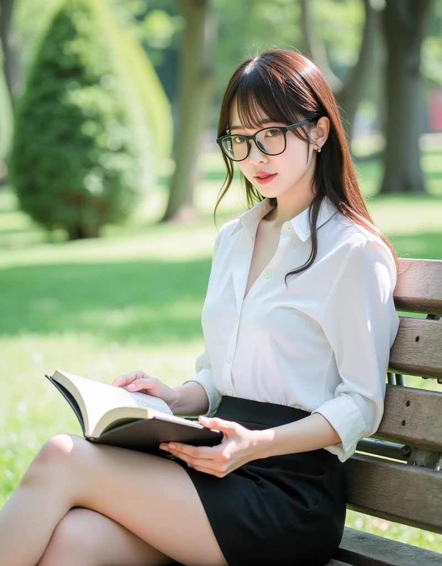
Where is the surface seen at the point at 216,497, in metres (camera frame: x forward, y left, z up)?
(2.14, 0.01, -0.55)

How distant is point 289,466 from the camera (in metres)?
2.27

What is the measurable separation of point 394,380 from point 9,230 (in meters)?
15.7

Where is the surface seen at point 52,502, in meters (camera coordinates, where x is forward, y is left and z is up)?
(2.06, 0.42, -0.55)

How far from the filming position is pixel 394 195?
57.0 feet

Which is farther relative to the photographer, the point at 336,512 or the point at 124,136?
the point at 124,136

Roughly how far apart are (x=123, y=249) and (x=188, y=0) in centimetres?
501

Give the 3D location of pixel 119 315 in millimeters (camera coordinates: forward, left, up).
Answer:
(8406, 1027, -327)

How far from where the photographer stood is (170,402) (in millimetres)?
2633

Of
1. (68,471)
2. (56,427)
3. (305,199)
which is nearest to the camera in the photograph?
(68,471)

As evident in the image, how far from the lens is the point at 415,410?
2273mm

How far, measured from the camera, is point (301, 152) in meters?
2.45

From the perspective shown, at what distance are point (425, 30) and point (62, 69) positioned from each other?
7485mm

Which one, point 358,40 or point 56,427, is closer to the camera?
point 56,427

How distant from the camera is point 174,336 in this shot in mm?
7316

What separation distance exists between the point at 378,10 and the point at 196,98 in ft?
21.4

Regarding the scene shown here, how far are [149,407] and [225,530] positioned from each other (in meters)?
0.40

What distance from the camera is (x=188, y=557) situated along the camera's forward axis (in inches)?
84.4

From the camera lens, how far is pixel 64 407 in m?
5.36

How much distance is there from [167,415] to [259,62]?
1090 mm

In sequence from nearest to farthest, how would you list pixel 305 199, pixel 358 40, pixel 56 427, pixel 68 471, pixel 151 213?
pixel 68 471 → pixel 305 199 → pixel 56 427 → pixel 151 213 → pixel 358 40

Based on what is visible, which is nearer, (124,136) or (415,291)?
(415,291)

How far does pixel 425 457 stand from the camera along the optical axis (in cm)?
231
